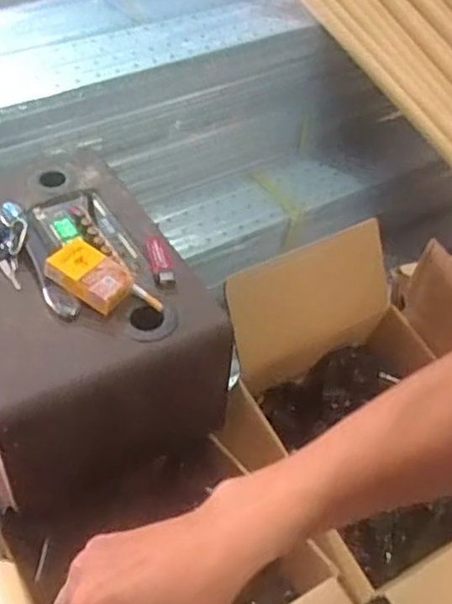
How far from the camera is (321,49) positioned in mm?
1300

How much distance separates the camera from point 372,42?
51.20 inches

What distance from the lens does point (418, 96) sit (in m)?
1.300

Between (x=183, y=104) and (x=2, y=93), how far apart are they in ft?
1.021

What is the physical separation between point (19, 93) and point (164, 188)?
300mm

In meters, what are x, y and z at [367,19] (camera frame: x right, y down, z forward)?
(0.273, -0.545, 1.307)

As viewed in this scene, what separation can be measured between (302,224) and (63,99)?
1.606 ft

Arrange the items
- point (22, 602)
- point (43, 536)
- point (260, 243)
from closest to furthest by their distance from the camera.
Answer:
1. point (22, 602)
2. point (43, 536)
3. point (260, 243)

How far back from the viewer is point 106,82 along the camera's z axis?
1077 mm

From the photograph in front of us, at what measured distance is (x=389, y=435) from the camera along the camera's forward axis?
15.70 inches

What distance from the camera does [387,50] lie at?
1299 millimetres

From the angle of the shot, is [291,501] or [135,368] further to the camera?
[135,368]

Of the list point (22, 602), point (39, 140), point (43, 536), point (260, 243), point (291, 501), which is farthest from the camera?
point (260, 243)

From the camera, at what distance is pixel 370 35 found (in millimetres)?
1300

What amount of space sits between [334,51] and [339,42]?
0.065 ft

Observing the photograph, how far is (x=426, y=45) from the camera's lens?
4.361 feet

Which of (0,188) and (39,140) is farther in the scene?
(39,140)

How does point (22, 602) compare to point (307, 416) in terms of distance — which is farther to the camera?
point (307, 416)

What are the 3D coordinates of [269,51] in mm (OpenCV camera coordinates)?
(80, -462, 1242)

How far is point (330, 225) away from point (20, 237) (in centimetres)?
71.3

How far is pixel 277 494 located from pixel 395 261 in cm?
113.1

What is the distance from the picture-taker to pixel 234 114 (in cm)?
126.1

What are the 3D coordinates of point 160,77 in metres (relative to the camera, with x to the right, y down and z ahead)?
(-0.111, -0.382, 1.138)
